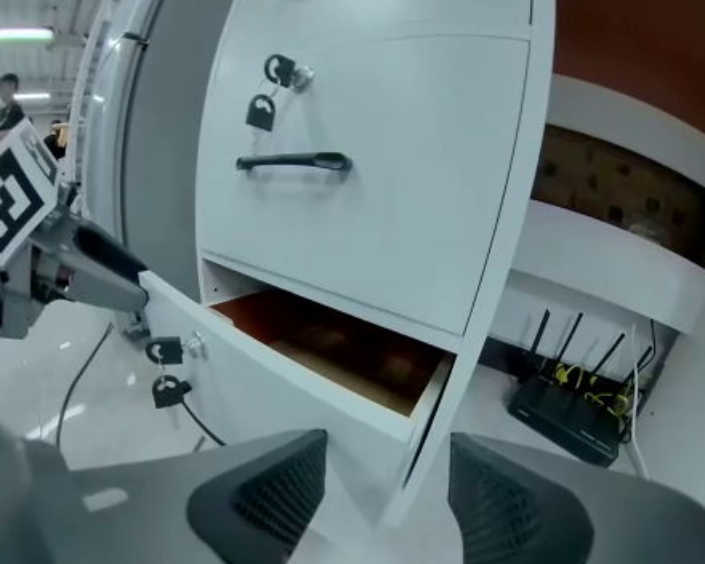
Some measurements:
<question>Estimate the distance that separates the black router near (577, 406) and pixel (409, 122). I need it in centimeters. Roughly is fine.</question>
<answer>62 cm</answer>
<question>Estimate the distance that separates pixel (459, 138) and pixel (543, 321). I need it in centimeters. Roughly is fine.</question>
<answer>53 cm</answer>
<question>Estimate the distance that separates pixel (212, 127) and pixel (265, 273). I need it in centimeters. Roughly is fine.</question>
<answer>17 cm</answer>
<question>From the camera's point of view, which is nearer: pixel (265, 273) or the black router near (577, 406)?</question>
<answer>Pixel (265, 273)</answer>
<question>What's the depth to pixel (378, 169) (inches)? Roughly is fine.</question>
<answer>5 in</answer>
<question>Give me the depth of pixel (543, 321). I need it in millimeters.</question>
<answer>441 mm</answer>
